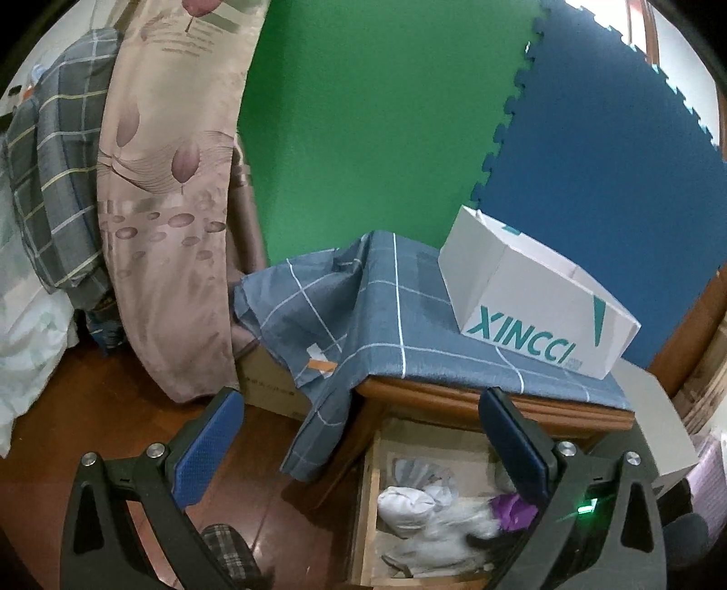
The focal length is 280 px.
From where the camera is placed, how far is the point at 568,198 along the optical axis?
1.566ft

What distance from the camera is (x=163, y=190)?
380mm

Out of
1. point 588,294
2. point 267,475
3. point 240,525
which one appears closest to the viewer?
point 588,294

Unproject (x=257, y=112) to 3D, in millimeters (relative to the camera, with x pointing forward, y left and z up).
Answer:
(511, 247, 464)

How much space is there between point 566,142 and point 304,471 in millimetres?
814

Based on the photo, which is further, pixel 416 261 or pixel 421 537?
pixel 416 261

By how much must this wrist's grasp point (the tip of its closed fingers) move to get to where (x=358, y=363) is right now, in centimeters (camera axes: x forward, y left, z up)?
(10.2, 0.3, -1.1)

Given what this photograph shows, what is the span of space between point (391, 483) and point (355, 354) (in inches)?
9.36

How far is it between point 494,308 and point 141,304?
22.91 inches

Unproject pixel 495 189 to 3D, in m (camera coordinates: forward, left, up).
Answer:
(0.523, -0.291, 0.259)

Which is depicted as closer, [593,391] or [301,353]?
[593,391]

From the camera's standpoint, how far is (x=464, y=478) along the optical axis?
37.3 centimetres

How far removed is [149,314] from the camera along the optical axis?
43.2cm

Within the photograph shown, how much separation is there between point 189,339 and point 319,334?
274 millimetres

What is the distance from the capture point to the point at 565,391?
244 mm

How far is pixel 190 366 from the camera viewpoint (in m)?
0.52

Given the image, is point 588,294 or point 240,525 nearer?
point 588,294

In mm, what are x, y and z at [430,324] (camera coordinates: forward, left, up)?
(297, -75, -17)

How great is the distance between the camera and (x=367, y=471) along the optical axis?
30.6cm

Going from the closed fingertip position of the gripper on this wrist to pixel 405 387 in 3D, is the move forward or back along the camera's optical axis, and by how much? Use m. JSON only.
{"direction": "forward", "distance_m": 0.093}

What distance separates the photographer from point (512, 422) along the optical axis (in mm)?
79

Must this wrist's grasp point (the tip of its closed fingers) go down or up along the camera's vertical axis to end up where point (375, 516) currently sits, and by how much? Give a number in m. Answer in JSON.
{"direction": "down", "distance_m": 0.191}

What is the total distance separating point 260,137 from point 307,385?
0.57 metres

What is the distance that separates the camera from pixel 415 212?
584 millimetres

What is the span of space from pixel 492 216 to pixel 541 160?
18.1 centimetres

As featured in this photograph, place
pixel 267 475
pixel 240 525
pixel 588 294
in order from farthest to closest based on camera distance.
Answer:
pixel 267 475 → pixel 240 525 → pixel 588 294

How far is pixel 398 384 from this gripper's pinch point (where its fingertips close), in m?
0.10
